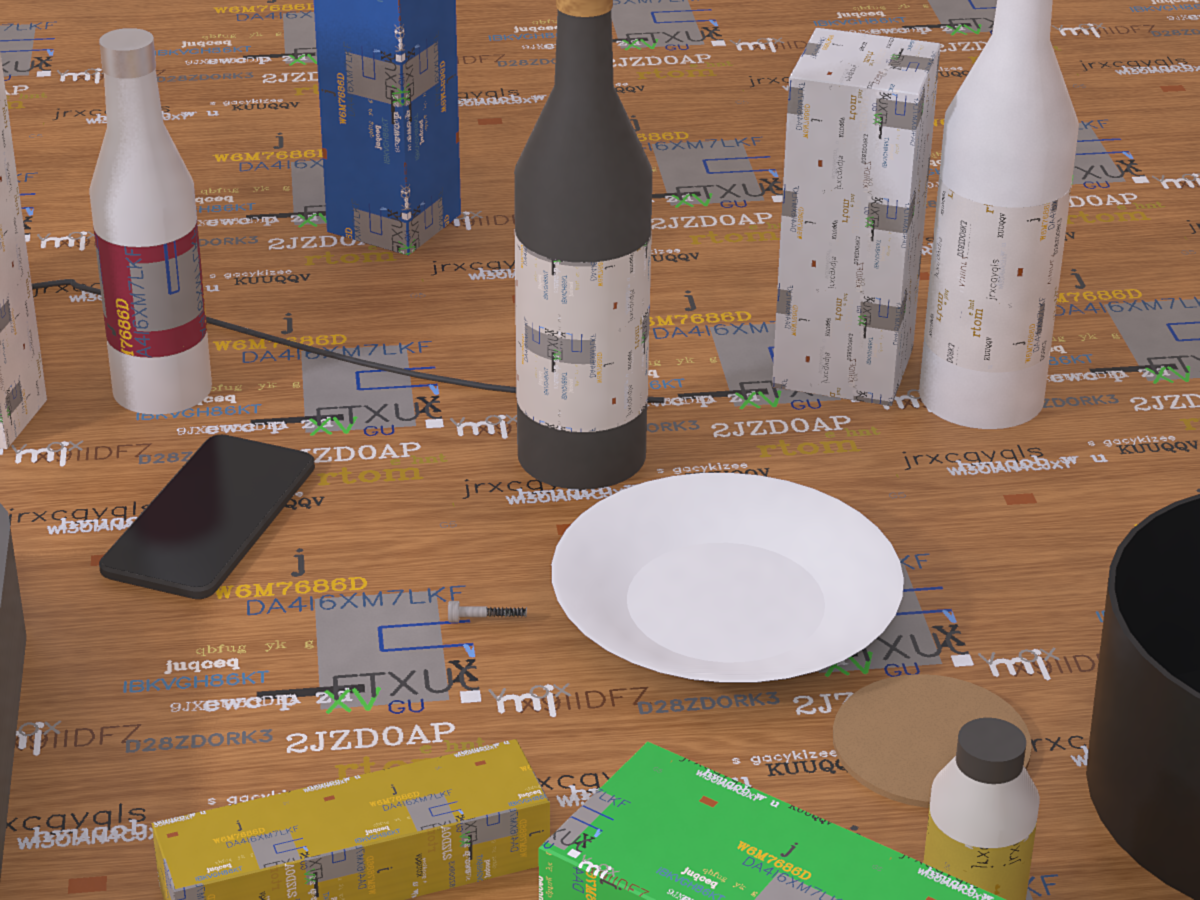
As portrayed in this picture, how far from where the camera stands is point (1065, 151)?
4.659 feet

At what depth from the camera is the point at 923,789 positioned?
1233 millimetres

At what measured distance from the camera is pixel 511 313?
1.618 metres

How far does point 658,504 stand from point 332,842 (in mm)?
342

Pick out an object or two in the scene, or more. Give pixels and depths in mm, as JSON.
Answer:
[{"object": "phone", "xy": [207, 517], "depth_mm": 1412}, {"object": "bottle", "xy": [582, 270], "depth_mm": 1372}]

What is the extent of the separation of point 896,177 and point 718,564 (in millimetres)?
250

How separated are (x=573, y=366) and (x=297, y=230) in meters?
0.371

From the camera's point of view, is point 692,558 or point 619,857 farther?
point 692,558

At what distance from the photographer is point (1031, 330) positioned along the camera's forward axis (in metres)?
1.477

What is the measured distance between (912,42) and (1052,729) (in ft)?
1.406

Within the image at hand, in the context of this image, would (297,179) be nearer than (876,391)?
No

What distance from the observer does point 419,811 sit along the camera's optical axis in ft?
3.814

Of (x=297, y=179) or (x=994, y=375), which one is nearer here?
(x=994, y=375)

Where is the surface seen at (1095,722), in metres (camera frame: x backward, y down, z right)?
(-1.220, 0.132, 0.240)

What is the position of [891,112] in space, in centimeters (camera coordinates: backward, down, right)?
(-142.4, -19.1, 16.5)

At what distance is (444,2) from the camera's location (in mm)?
1627

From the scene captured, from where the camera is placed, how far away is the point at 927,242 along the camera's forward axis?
1701 millimetres

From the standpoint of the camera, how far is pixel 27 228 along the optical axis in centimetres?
170.6
